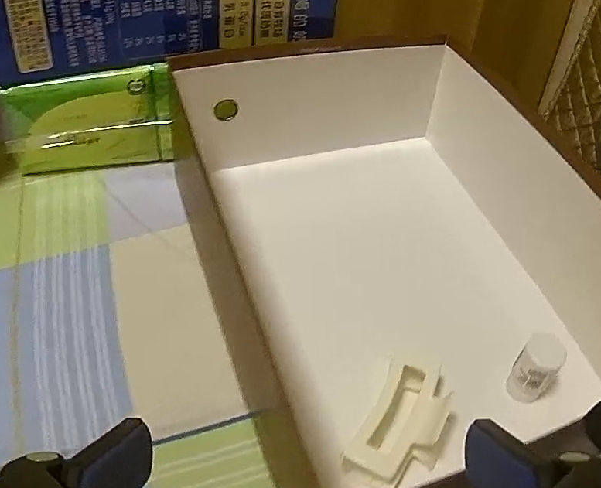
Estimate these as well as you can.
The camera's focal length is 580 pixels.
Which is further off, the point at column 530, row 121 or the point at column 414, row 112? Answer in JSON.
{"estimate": "point at column 414, row 112"}
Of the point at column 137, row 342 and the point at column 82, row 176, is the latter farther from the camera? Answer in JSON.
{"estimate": true}
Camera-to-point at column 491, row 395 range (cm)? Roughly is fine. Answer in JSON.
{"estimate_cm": 36}
